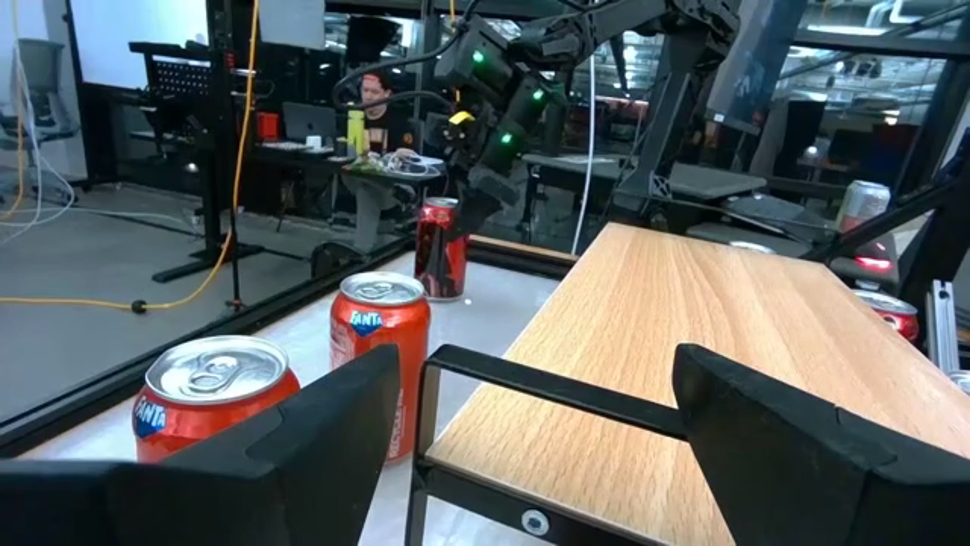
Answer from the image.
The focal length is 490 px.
Is the pointing axis of your fingers within 4 centimeters of the red canned beverage at pixel (382, 310)?
Answer: Nope
After a 32 centimeters push forward along its pointing axis, is the end effector still shy of the red canned beverage at pixel (382, 310)?
Answer: Nope
